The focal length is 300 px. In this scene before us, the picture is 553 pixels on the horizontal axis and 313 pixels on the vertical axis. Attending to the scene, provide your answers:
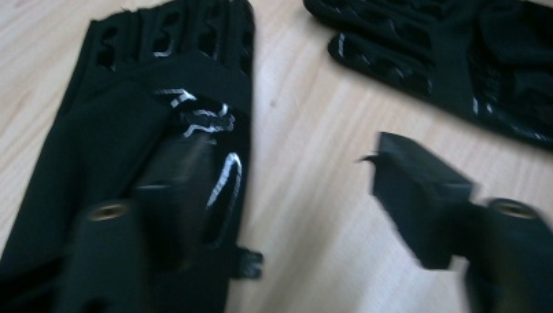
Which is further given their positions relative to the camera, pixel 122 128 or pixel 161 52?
pixel 161 52

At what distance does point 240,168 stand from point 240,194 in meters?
0.013

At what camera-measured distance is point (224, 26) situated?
0.170 m

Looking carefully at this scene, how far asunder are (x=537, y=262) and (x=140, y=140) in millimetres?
139

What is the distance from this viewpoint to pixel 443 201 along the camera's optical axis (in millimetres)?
72

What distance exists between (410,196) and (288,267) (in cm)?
6.7

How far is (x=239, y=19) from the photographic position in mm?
174

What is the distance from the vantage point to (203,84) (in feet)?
0.503

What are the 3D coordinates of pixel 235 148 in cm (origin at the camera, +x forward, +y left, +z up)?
(14.3, 2.0, 0.4)

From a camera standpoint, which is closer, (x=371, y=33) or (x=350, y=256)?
(x=350, y=256)

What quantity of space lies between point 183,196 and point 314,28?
0.147m

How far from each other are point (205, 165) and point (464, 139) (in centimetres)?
13.2

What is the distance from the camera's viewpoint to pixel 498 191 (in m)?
0.141

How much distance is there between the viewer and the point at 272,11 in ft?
0.615

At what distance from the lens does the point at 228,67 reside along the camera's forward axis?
0.159 meters

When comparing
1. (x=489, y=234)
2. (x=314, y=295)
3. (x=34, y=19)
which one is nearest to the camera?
(x=489, y=234)

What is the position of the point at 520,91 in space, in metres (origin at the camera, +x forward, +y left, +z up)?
(0.151, -0.123, 0.033)

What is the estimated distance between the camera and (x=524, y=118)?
14.7 centimetres

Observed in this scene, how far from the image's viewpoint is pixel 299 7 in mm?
189

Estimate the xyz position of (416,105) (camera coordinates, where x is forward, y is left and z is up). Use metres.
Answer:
(0.160, -0.075, 0.027)

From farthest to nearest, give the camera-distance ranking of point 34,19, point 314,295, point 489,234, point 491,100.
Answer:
1. point 34,19
2. point 491,100
3. point 314,295
4. point 489,234

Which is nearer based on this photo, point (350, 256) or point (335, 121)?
point (350, 256)

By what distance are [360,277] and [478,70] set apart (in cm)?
12.3
